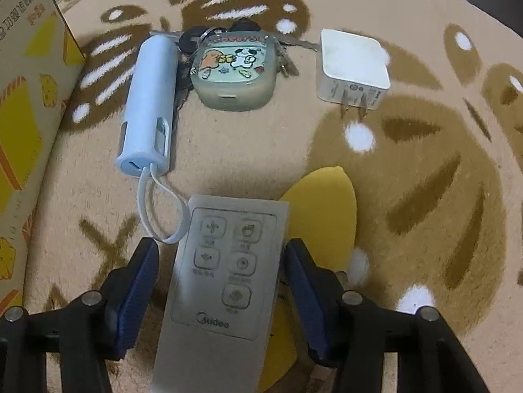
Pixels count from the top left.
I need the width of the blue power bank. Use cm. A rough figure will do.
About 3 cm.

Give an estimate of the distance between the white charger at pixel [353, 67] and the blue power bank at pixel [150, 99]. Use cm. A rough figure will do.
About 12 cm.

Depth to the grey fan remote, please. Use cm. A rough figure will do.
About 10 cm.

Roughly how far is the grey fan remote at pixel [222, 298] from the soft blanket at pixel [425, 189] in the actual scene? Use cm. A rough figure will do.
About 13 cm.

